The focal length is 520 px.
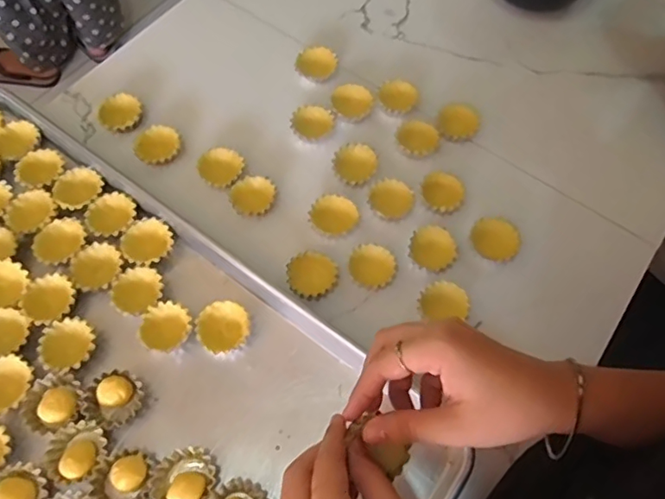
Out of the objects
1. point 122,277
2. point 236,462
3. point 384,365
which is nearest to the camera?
point 384,365

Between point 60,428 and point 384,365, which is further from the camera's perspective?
point 60,428

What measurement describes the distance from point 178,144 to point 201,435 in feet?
0.921

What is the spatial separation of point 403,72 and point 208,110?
8.57 inches

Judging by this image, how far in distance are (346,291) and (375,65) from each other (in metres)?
0.270

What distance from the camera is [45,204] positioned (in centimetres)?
52.2

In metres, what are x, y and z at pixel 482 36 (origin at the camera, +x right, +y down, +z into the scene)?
(0.175, -0.248, 0.589)

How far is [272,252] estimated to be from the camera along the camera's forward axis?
1.661ft

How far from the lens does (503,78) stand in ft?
1.851

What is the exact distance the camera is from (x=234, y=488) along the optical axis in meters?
0.416

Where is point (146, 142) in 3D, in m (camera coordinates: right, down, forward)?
(-0.184, -0.108, 0.542)

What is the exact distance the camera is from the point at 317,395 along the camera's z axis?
44.7 cm

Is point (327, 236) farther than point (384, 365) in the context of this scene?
Yes

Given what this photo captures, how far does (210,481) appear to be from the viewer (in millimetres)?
418

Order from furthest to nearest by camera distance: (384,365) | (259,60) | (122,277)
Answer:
(259,60)
(122,277)
(384,365)

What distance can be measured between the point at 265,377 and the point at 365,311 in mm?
104

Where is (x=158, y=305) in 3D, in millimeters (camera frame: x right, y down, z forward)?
(-148, 48, 470)

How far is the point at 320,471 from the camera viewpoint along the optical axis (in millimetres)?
285

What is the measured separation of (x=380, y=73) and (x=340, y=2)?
12.9 cm

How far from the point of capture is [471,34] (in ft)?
1.949

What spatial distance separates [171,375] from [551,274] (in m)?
0.353

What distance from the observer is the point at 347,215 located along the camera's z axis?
0.500 metres

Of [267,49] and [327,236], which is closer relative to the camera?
[327,236]
